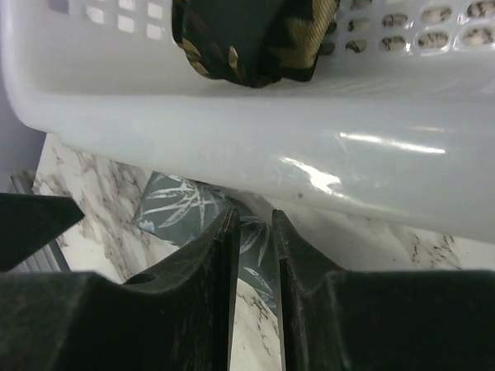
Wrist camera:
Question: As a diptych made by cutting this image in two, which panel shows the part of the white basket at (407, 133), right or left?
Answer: Right.

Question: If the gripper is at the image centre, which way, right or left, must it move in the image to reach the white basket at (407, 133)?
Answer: Right.

